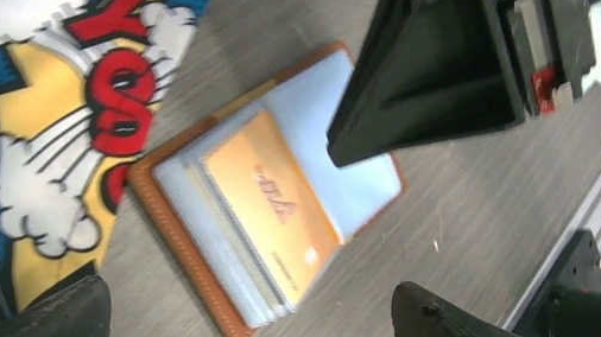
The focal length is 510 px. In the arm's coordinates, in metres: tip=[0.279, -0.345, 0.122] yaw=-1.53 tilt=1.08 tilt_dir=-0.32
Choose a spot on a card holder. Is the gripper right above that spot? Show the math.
Card holder: pixel (277, 196)
Going straight down, the gripper lands at: (127, 285)
Gap right in the image ≈ 0.067 m
Gap up in the image ≈ 0.043 m
Image right, in the arm's axes = (cos(yaw), sin(yaw)) = (cos(-1.53), sin(-1.53)) = (0.041, -0.999)
Image up, in the arm's axes = (-sin(yaw), cos(yaw)) = (0.999, 0.041)
Move = gap right × image right + gap up × image up = 0.067 × (0.041, -0.999) + 0.043 × (0.999, 0.041) = (0.046, -0.065) m
Goal = tip + move = (0.279, -0.345) + (0.046, -0.065) = (0.325, -0.410) m
Distance to move = √(0.046² + (-0.065)²) = 0.080 m
Lined up (within 0.02 m)? 0.080 ≥ 0.02, so no
